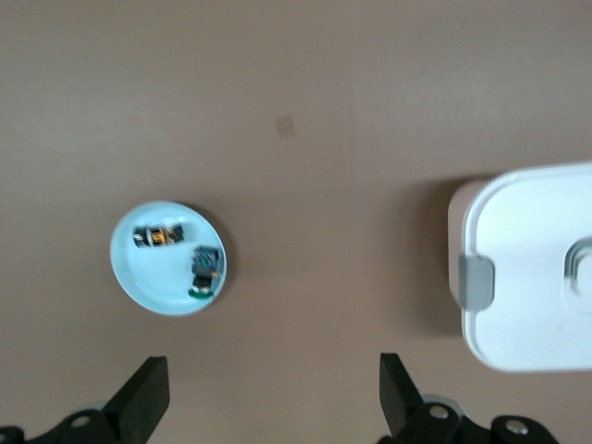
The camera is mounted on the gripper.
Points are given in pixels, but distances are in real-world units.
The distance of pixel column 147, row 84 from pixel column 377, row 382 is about sixty centimetres.
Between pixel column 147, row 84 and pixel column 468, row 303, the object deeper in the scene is pixel column 147, row 84.
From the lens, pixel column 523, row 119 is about fifty centimetres away.
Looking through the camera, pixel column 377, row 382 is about sixty centimetres away.
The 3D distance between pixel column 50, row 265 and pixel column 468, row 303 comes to sixty-four centimetres.
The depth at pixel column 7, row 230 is fifty-nine centimetres.
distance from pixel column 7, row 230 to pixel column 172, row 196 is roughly twenty-nine centimetres
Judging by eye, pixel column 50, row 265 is sixty centimetres from the camera.
